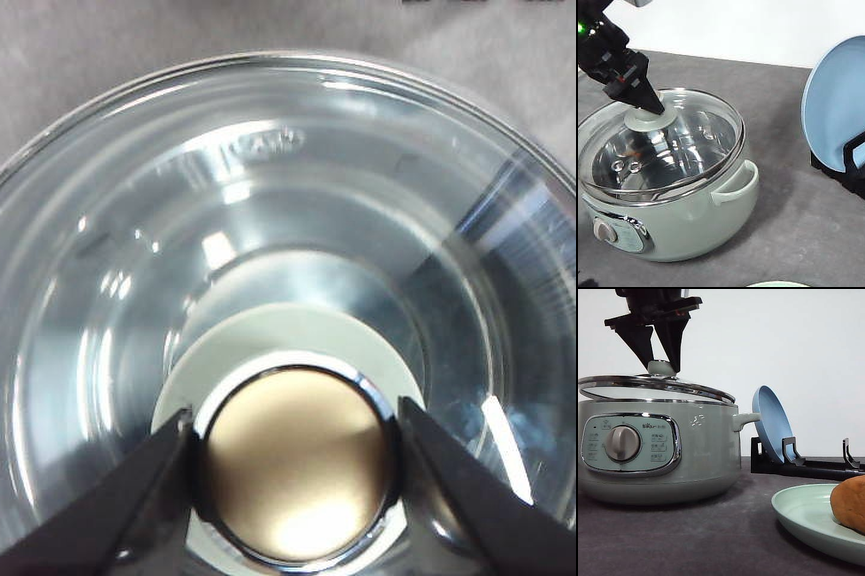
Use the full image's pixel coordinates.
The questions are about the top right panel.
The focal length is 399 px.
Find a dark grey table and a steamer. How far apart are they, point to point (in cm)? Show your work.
Dark grey table: pixel (823, 239), depth ≈ 56.9 cm
Steamer: pixel (669, 209), depth ≈ 48.4 cm
Difference in the image plane ≈ 20.9 cm
Depth difference = 56.9 − 48.4 = 8.5 cm
Total distance = √(difference in the image plane² + depth difference²) = √(20.9² + 8.5²) = 22.6 cm
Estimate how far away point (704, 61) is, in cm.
100.7
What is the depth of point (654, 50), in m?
1.09
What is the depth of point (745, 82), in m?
0.90
